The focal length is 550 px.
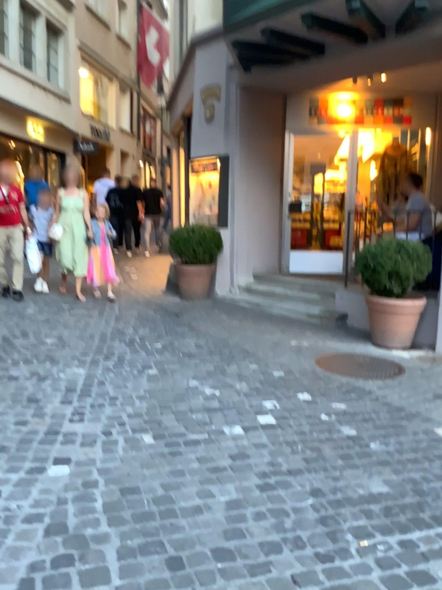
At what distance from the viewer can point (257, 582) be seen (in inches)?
72.5

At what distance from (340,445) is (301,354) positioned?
65.3 inches

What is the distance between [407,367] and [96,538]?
3.17 metres

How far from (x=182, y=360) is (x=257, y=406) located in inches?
41.6

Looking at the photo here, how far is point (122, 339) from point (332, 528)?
2.91 m

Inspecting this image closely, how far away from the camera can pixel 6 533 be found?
6.88 feet

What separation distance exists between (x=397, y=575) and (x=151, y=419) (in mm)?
1703

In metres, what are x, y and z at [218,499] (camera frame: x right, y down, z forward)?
(-0.01, 0.89, 2.40)

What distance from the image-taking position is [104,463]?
269 centimetres

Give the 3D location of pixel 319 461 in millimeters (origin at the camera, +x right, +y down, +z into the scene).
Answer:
(507, 853, 2824)

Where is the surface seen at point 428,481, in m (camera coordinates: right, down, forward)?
(0.99, 0.89, 2.63)

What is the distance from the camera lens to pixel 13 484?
2459mm

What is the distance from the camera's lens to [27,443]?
2.90 meters

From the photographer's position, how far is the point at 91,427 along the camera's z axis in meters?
3.13

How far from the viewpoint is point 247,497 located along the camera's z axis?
96.0 inches

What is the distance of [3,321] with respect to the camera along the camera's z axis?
4.91 metres

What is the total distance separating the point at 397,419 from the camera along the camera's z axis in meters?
3.41
